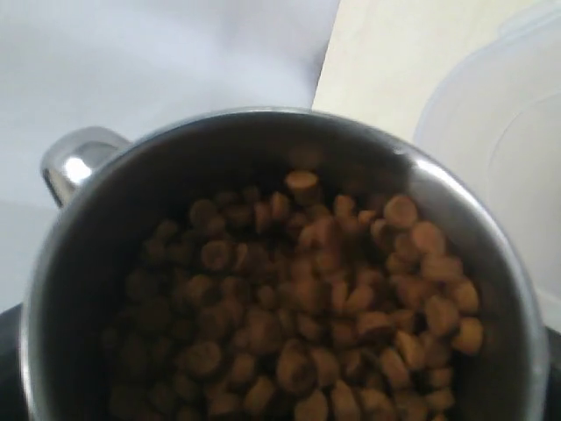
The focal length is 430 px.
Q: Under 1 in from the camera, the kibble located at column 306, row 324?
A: No.
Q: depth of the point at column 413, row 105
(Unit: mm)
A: 359
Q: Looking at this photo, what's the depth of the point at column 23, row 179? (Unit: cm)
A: 32.0
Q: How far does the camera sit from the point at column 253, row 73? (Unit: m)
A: 0.411
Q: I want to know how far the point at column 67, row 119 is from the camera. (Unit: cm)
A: 32.9
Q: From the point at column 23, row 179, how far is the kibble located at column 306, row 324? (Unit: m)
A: 0.310
